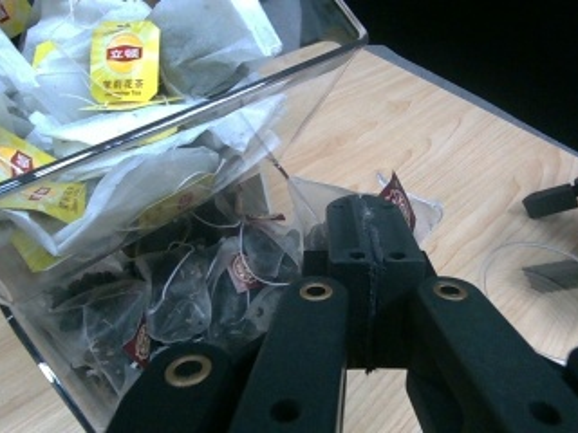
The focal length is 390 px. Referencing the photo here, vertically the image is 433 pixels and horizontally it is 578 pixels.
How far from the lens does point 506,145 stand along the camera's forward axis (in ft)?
1.359

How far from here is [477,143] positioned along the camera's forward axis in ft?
1.363

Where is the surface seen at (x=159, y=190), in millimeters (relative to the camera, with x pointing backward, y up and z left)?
(-132, 9, 42)

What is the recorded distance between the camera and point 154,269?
193mm

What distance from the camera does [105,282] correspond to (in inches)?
7.56

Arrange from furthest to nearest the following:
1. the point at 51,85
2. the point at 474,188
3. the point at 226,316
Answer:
1. the point at 474,188
2. the point at 226,316
3. the point at 51,85

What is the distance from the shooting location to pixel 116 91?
15.9cm

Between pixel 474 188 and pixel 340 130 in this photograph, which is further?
pixel 340 130

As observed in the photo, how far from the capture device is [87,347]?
178mm

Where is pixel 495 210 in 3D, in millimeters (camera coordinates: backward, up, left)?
(-348, 6, -193)

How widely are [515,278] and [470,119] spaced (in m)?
0.225

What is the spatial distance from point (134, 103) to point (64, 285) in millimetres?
93

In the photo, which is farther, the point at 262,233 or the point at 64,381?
the point at 262,233

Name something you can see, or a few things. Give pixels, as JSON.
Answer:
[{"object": "tea bag", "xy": [396, 204]}]

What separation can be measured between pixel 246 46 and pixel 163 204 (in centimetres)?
6.4

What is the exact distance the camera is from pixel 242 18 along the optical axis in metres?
0.138

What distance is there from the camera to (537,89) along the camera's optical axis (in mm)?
878

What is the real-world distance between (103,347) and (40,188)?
95 millimetres
